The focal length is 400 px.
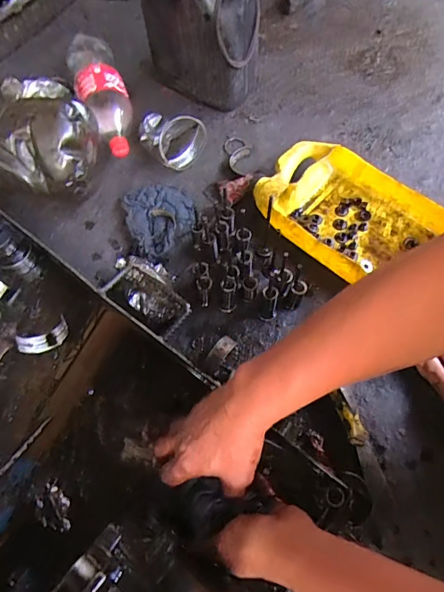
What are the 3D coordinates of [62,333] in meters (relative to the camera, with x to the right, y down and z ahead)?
(-0.239, 0.056, 0.606)

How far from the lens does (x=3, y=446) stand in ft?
1.81

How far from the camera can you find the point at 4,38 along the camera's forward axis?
875 mm

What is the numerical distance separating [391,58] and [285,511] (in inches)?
35.08

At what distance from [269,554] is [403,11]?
3.541 feet

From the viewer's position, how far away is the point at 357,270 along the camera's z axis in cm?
58.3

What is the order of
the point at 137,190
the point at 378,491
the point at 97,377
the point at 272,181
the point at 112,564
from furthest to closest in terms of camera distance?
the point at 137,190, the point at 272,181, the point at 97,377, the point at 378,491, the point at 112,564

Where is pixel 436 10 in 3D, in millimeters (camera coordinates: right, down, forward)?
(481, -639, 907)

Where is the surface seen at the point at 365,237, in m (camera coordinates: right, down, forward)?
(0.236, -0.096, 0.664)

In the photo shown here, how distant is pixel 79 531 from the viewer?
498 millimetres

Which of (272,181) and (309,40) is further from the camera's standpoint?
(309,40)

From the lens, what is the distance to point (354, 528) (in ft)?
1.63

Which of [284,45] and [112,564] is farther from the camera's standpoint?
[284,45]

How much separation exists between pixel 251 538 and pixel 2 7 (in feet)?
3.62

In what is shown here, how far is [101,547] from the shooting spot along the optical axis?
0.32 metres

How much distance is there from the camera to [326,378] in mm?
315

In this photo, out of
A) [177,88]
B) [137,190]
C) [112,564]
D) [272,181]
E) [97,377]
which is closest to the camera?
[112,564]

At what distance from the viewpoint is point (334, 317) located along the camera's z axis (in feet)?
0.99

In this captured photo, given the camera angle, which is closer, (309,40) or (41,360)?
(41,360)

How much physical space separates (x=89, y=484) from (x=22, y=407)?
0.491 feet

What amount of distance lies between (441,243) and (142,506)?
45.1 centimetres

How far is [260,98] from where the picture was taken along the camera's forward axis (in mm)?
820

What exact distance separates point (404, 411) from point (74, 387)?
1.505 ft
